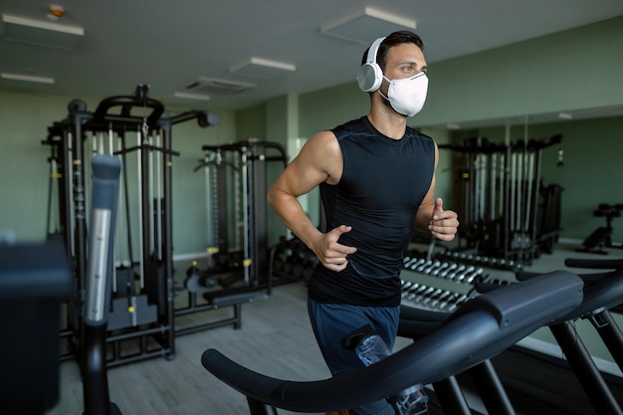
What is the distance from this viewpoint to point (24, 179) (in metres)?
5.44

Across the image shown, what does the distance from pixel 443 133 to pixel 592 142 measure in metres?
1.23

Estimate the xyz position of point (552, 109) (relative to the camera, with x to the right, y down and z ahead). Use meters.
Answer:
(1.73, -0.70, 3.19)

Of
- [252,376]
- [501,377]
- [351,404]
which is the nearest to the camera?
[351,404]

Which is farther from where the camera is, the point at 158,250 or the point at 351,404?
the point at 158,250

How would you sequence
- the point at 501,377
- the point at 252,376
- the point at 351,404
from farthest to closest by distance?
the point at 501,377 > the point at 252,376 > the point at 351,404

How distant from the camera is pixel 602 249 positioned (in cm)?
304

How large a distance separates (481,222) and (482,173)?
456 mm

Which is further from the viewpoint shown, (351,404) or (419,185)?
(419,185)

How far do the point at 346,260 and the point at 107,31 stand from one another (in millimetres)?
2793

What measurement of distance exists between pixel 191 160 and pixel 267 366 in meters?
4.42

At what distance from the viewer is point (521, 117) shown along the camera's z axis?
3.45m

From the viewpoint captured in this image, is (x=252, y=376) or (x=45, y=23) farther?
(x=45, y=23)

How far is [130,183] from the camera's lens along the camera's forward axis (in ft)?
19.6

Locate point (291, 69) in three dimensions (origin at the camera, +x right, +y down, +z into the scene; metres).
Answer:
(-0.19, -1.28, 4.12)

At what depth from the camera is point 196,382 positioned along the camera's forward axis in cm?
268

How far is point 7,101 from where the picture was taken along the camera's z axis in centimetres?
532

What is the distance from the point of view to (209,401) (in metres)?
2.44

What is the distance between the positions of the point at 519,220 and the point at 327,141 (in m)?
3.23

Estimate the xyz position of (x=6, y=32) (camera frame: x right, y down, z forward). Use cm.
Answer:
(-205, -118, 299)

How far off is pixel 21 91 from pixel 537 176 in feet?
18.6

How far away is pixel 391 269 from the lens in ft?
4.20

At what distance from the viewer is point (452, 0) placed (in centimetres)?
256
